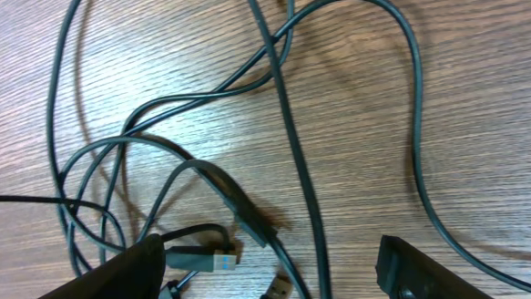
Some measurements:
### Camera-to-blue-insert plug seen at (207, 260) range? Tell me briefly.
Roughly 16.8 centimetres.

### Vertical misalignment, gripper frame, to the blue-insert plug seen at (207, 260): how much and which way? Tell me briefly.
About 6.0 centimetres down.

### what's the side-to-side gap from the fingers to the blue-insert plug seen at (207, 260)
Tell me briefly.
Around 3.9 centimetres left.

